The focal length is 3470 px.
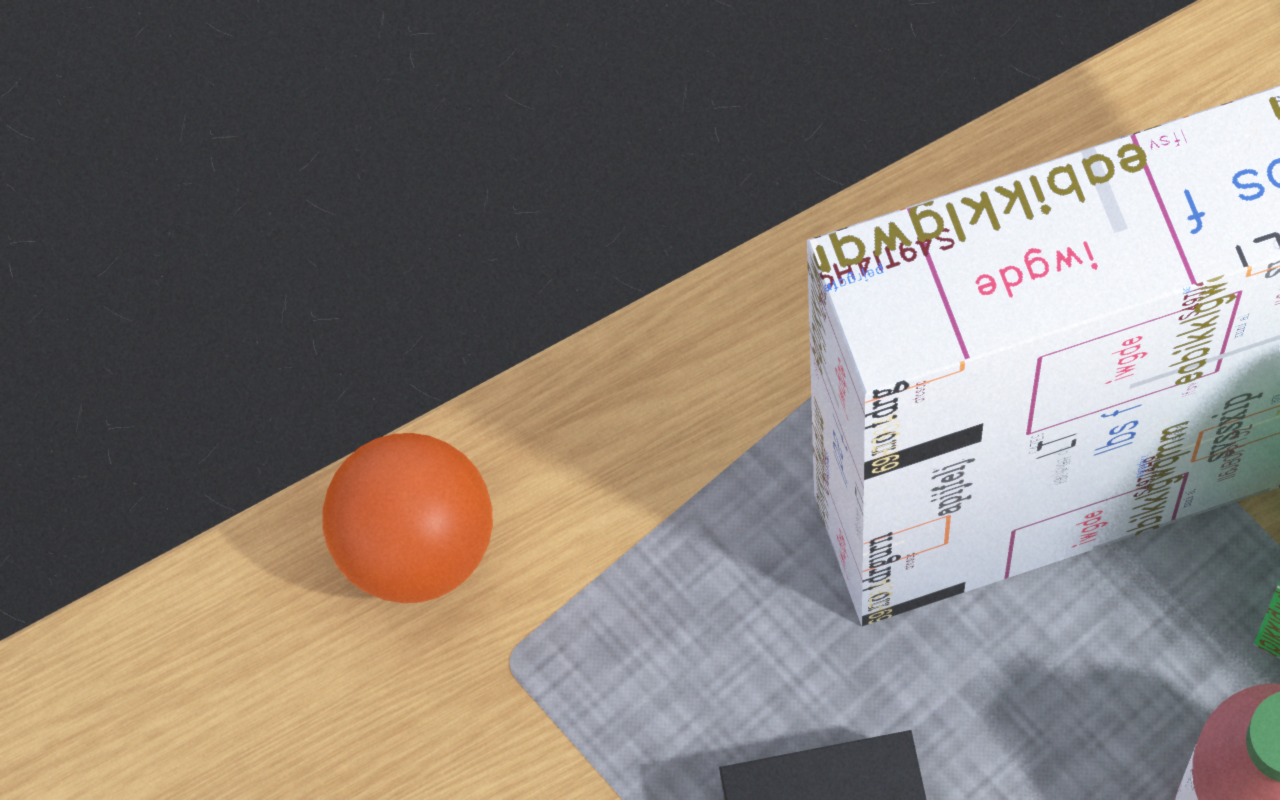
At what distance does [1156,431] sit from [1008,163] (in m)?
0.213

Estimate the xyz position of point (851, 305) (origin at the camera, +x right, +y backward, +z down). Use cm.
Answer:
(6.8, -112.0, -3.1)

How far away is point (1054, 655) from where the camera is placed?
1.359m

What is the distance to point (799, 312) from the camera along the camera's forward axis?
4.636 ft

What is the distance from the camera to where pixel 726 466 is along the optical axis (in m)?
1.393

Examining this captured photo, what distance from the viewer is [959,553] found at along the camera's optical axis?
1315mm

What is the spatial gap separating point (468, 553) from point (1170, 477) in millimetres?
270

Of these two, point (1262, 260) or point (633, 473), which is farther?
point (633, 473)

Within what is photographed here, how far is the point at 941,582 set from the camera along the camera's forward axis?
4.409 ft

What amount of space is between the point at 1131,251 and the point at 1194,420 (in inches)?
5.87

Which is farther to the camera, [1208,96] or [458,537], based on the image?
[1208,96]

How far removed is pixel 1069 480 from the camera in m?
1.272

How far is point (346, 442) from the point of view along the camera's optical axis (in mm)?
2247

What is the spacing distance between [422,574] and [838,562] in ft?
0.550

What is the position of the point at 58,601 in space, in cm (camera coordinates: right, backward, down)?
(-37.3, -222.2, 12.9)

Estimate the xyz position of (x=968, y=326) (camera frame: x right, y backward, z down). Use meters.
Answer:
(0.106, -1.115, -0.024)

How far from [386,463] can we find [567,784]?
0.145 metres

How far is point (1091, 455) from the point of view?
4.107ft

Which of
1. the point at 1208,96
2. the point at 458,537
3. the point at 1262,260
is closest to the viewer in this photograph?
the point at 1262,260

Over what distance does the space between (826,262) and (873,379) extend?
1.70 inches

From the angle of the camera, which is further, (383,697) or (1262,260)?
(383,697)

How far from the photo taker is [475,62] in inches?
91.83

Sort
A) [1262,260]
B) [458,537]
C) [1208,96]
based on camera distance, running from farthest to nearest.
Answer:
1. [1208,96]
2. [458,537]
3. [1262,260]
